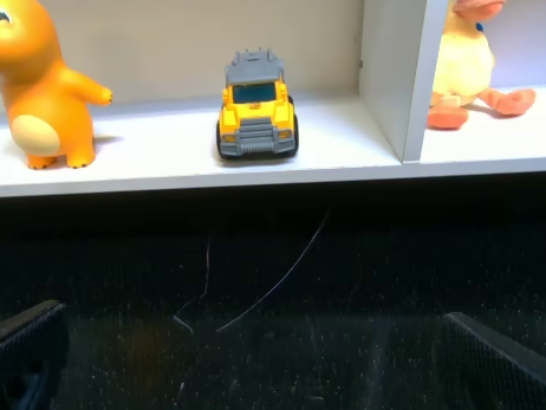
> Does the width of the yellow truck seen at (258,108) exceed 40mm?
yes
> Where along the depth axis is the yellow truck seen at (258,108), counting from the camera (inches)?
11.1
